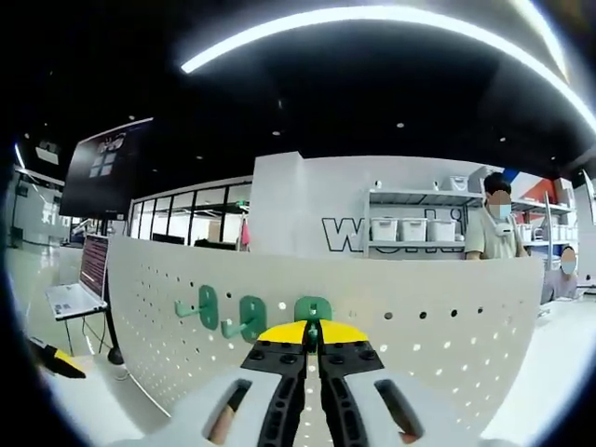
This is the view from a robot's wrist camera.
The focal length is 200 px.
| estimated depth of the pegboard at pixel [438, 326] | 0.1 meters. |
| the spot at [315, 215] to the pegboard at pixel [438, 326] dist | 2.6 meters. |
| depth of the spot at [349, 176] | 2.6 meters. |
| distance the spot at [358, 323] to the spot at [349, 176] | 2.7 meters. |
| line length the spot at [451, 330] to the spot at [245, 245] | 2.8 meters. |
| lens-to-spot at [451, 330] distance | 0.1 meters. |
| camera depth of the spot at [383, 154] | 2.6 meters. |
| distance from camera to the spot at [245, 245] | 2.7 meters. |
